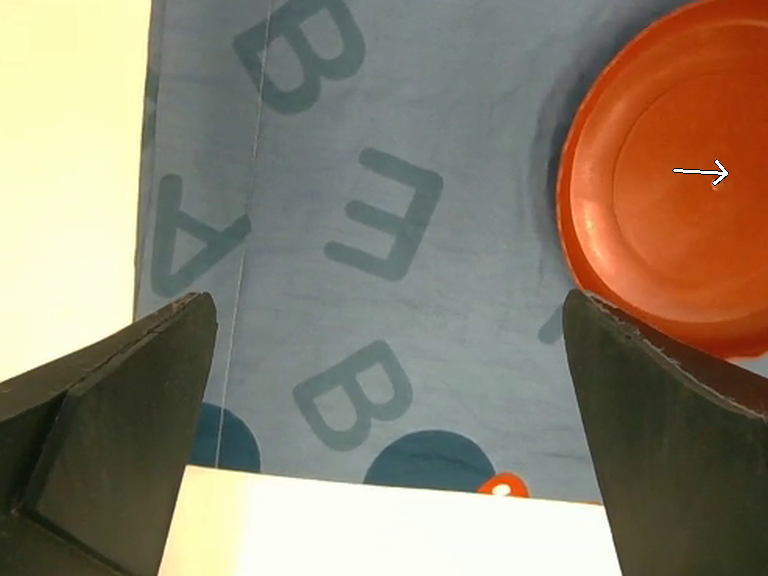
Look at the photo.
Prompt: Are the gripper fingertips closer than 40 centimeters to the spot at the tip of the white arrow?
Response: Yes.

